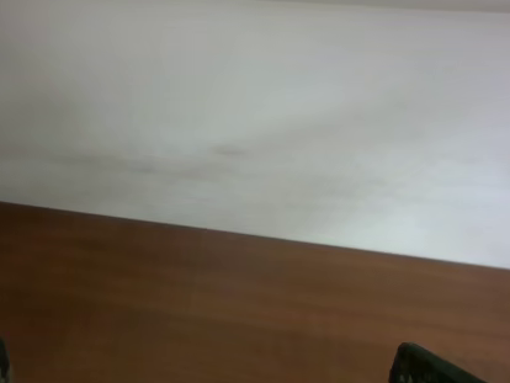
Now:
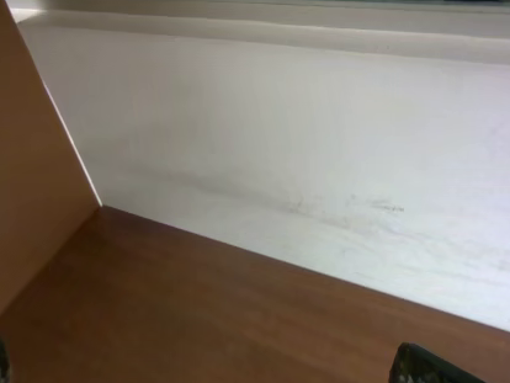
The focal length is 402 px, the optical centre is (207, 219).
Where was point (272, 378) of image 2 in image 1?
[154, 337]
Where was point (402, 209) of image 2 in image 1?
[246, 154]
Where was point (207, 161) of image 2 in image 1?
[50, 130]
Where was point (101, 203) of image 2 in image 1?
out of view
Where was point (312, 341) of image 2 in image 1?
[187, 294]
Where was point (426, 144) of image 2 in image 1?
[254, 87]
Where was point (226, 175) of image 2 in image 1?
[73, 142]
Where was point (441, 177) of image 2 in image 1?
[273, 118]
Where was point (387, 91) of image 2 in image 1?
[209, 37]
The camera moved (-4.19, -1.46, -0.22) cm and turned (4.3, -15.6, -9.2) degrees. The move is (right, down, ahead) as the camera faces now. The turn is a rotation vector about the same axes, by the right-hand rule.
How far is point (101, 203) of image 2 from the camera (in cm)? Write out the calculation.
In image 1: out of view, so can't triangulate
Depth by eye ≈ 82.9 cm
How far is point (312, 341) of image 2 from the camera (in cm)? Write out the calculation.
In image 1: (187, 294)
Lens distortion: small
Corrected for the turn = (187, 294) rotated by (-4.3, 15.6, 9.2) degrees = (283, 332)
Shift in x = 283 − 312 = -29 px
Pixels from centre = 283 − 207 = 76 px
Depth = (focal length × move right − pixels from centre × move ahead) ÷ shift = (402 × (-4.19) − 76 × (-0.22)) ÷ (-29) = (-1684.38 − (-16.72)) ÷ (-29) = -1667.66 ÷ (-29) = 57.5 cm
